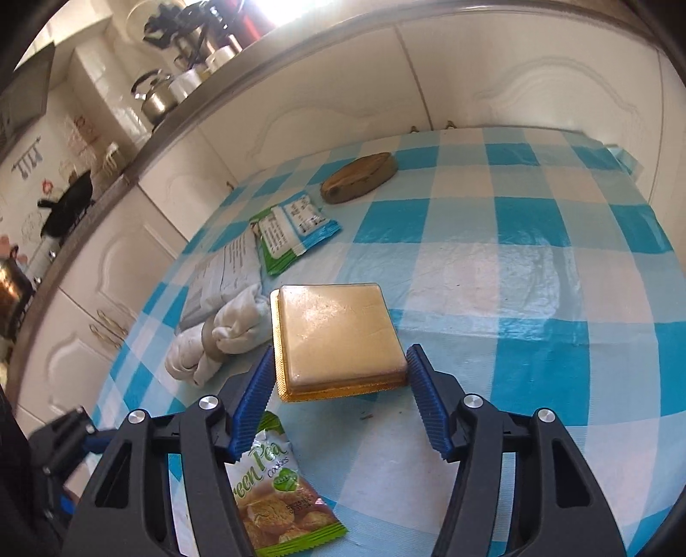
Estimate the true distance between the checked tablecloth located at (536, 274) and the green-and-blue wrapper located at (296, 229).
Approx. 0.192 m
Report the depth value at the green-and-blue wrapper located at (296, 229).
Approx. 0.229 m
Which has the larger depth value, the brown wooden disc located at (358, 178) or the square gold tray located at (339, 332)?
The brown wooden disc
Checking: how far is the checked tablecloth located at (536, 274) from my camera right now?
Approx. 0.129 m
